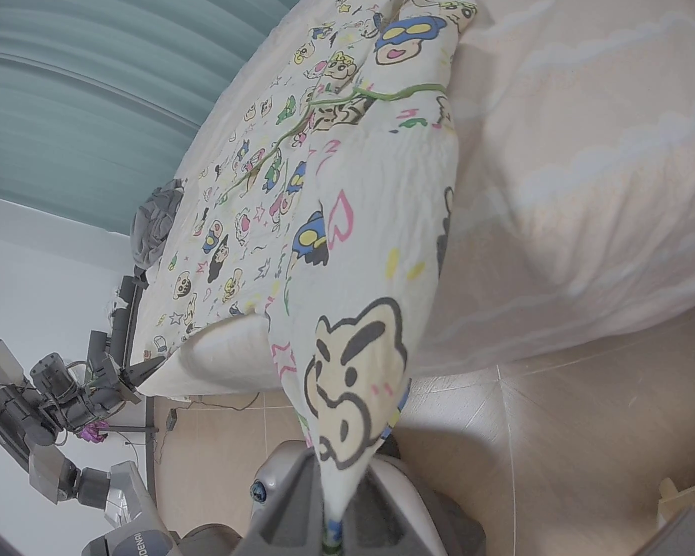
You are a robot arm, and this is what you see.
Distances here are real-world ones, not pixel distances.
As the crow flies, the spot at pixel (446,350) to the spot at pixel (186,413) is 1938 millimetres.
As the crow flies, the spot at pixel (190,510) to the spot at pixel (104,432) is 1293 millimetres.
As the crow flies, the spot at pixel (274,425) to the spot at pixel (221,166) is 839 millimetres.
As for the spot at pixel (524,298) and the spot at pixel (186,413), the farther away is the spot at pixel (186,413).
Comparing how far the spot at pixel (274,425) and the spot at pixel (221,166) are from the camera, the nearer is the spot at pixel (221,166).
